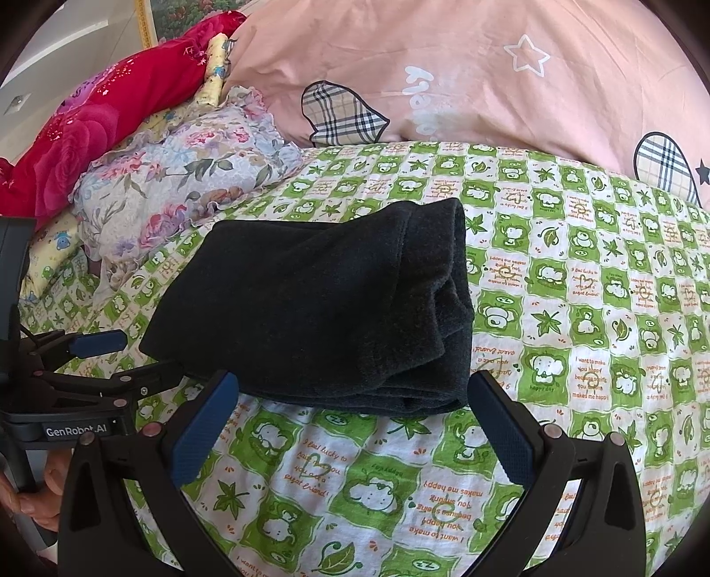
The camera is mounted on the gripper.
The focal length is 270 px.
Which one is farther, camera-wise: the point at (467, 104) or the point at (272, 181)? Reply in plain English.
Of the point at (467, 104) and the point at (272, 181), the one with the larger depth is the point at (272, 181).
Which one is farther, camera-wise: the point at (542, 195) or the point at (239, 353)? Reply in plain English.
Of the point at (542, 195) and the point at (239, 353), the one with the larger depth is the point at (542, 195).
Which one is farther, camera-wise: the point at (420, 462) or the point at (293, 219)? Reply in plain English.
Of the point at (420, 462) and the point at (293, 219), the one with the larger depth is the point at (293, 219).
Depth reading at the point at (363, 180)? Reply in plain English.
The camera sees the point at (363, 180) at a depth of 0.336 m.
Judging from the image, how far is the point at (420, 462) from the point at (239, 353)? Reply in plain English.
The estimated distance from the point at (239, 353) to the point at (420, 462) is 0.127 m.
